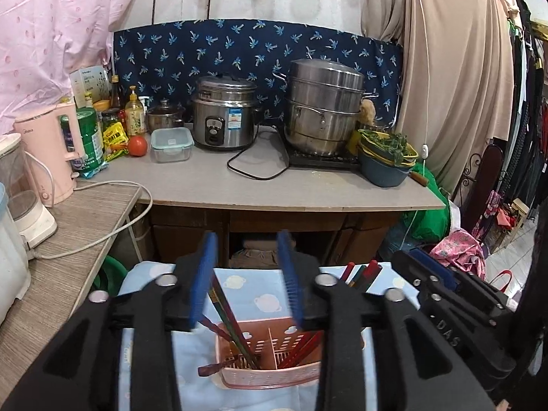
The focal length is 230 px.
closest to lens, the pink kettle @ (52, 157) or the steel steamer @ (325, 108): the pink kettle
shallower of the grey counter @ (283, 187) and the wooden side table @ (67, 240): the wooden side table
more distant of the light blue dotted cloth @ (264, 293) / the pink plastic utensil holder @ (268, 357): the light blue dotted cloth
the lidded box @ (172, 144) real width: 0.15 m
